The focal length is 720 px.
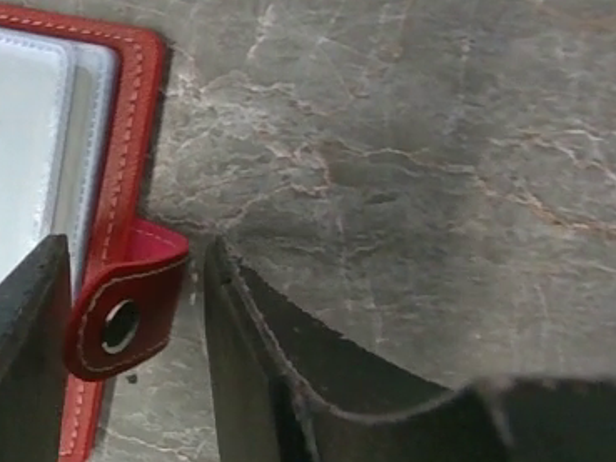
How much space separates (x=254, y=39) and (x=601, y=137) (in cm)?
6.7

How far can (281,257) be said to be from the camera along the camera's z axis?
157 millimetres

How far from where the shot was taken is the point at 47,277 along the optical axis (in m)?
0.110

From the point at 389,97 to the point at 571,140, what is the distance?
0.034 m

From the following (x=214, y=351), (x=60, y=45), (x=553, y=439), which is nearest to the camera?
(x=553, y=439)

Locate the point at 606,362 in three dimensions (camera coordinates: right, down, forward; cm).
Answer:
(5.5, 2.4, 15.4)

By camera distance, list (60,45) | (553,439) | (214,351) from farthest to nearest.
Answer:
1. (60,45)
2. (214,351)
3. (553,439)

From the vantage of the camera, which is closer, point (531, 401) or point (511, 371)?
point (531, 401)

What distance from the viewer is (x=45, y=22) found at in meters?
0.149

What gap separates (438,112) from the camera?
5.83 inches

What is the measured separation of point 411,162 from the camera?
151 mm

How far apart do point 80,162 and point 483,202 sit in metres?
0.081

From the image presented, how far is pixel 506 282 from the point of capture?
153mm

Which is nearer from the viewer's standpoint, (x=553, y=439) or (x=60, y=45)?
(x=553, y=439)

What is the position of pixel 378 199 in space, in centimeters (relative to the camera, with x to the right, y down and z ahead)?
(1.3, -0.7, 15.3)

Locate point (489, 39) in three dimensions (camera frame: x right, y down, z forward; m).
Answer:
(0.034, -0.037, 0.145)

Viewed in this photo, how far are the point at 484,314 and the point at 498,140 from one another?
0.034m

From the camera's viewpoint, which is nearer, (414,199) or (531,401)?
(531,401)

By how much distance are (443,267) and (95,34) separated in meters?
0.086

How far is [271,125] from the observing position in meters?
0.152

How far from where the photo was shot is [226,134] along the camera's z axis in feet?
0.502

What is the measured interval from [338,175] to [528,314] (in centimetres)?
4.5

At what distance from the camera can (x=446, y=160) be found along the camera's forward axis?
0.492ft
